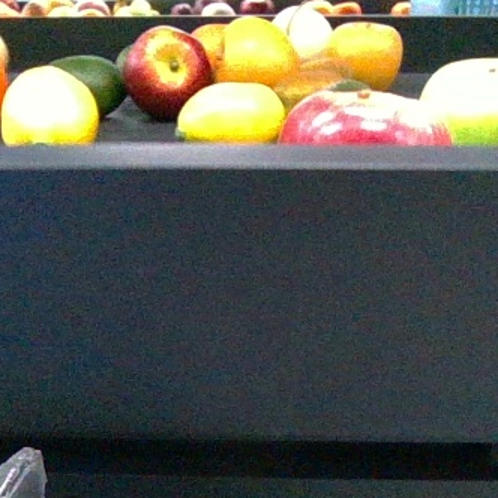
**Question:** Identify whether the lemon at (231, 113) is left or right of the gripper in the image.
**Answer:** To line up with the lemon at (231, 113), the gripper must shift left.

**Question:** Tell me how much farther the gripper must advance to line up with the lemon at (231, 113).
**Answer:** The approach depth from the fingertips to the lemon at (231, 113) is about 13.8 inches.

